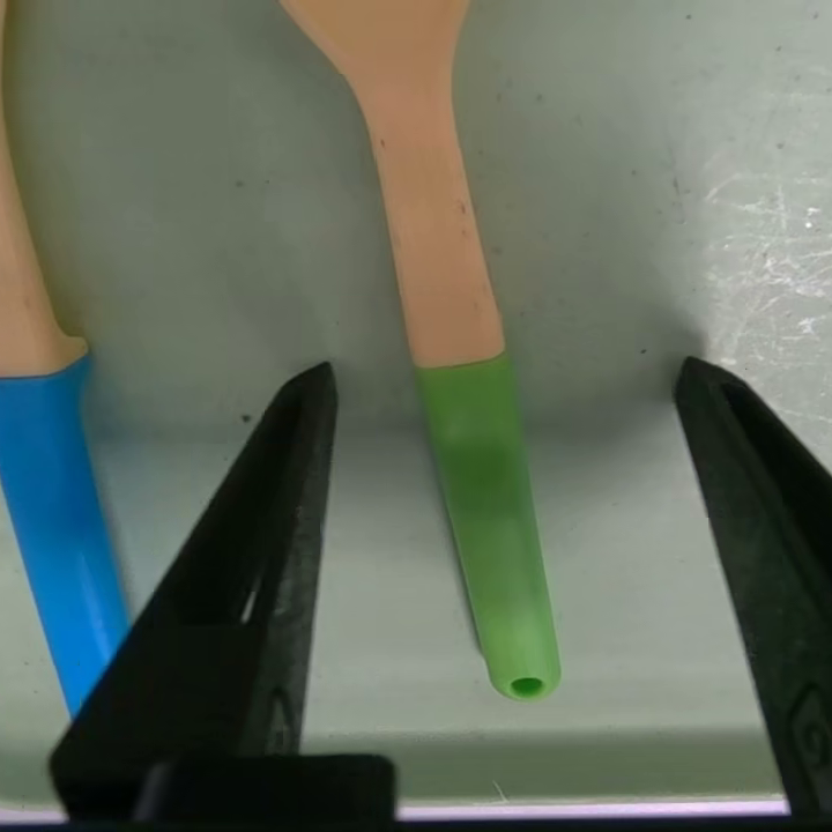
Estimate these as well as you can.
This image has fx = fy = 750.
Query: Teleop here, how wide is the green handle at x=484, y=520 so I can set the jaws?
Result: 14mm.
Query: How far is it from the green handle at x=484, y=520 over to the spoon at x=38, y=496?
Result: 69mm.
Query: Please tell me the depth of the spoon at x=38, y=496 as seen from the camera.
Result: 114mm.
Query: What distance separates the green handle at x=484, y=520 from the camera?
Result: 117mm.
